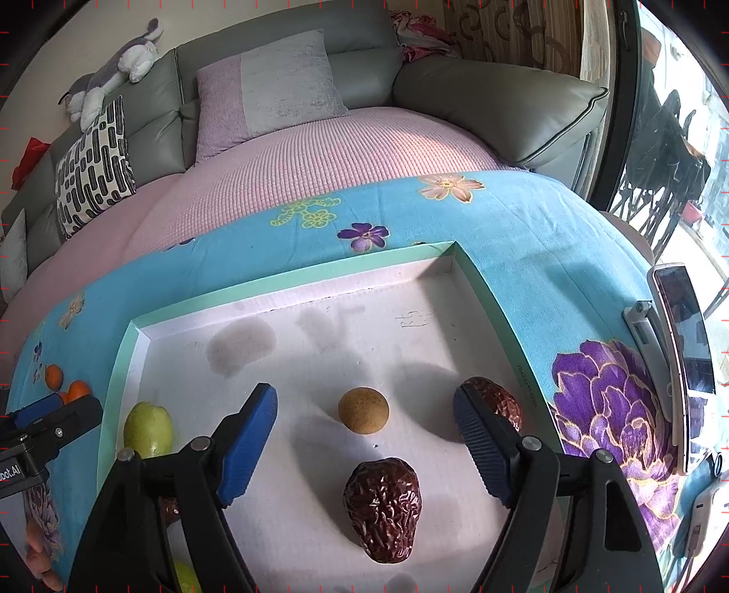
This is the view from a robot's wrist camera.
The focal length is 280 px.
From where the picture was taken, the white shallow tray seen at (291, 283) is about 0.20 metres away.
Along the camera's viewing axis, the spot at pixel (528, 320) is 0.18 metres out.
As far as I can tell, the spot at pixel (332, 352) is 0.19 metres from the camera.
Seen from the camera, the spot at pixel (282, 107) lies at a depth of 0.52 metres.
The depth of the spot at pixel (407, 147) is 0.39 metres.
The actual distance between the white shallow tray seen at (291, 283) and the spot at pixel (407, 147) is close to 0.33 metres.
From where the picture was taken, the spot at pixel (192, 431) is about 0.16 metres away.
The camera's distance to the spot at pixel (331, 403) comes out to 0.16 metres.
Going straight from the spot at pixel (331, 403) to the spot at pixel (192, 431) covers 0.10 metres.
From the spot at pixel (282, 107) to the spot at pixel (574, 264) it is 0.67 metres.
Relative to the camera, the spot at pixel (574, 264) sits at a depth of 0.20 metres.
